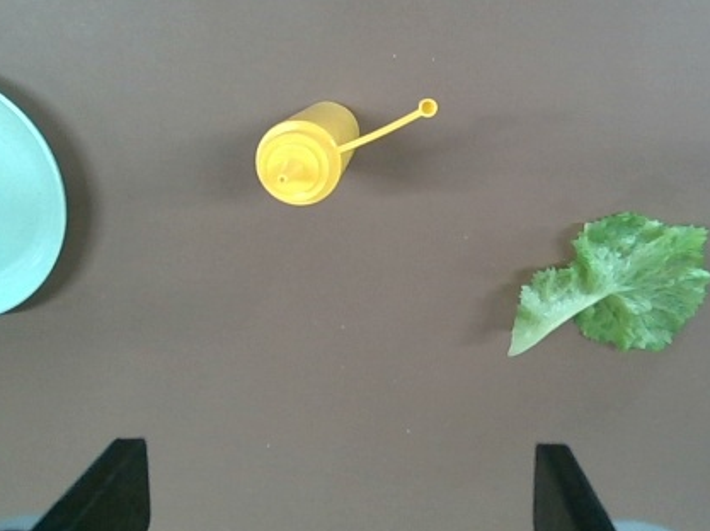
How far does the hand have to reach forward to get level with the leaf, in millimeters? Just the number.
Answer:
335
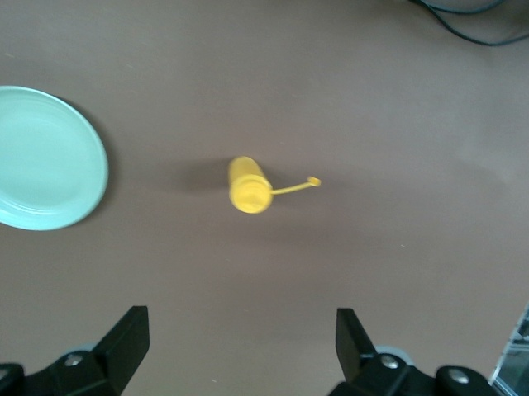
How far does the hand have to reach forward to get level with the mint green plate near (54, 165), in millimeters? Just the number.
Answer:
305
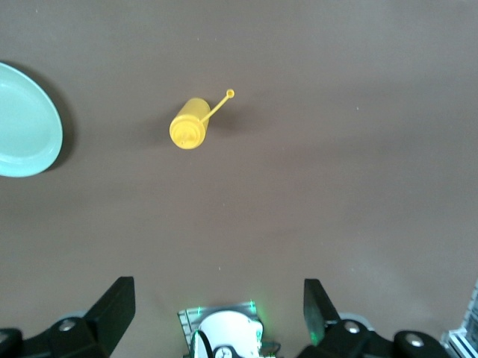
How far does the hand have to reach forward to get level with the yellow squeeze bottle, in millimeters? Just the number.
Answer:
224
